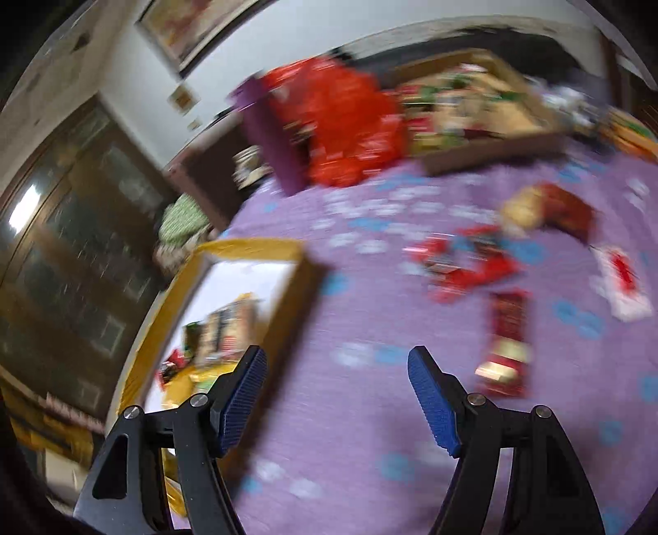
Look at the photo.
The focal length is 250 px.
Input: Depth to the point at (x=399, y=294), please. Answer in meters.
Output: Approx. 0.218 meters
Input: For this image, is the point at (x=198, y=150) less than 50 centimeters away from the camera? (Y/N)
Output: N
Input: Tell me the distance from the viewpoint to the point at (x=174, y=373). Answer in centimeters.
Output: Approx. 26.4 centimeters
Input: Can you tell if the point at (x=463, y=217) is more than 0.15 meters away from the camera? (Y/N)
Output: Y
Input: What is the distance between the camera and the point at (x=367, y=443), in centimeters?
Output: Approx. 15.6 centimeters
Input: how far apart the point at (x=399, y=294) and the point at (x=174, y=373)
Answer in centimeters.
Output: Approx. 28.9 centimeters
